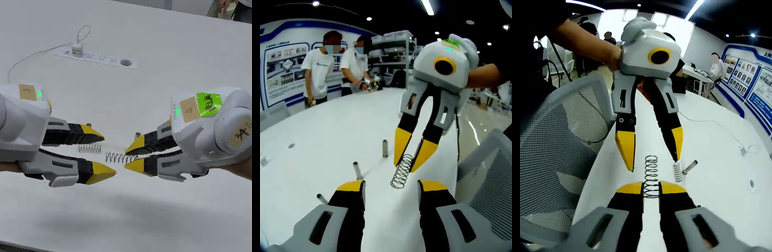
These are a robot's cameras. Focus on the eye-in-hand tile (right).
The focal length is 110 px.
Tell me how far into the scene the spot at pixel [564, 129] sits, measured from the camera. Approximately 221 mm.
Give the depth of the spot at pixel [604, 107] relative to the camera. Its depth is about 331 mm.
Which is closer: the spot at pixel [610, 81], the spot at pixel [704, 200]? That would be the spot at pixel [704, 200].
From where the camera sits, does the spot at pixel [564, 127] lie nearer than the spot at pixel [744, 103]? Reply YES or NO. YES
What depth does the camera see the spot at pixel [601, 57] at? Looks like 196 mm.
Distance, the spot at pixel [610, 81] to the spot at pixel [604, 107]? roughly 2340 mm
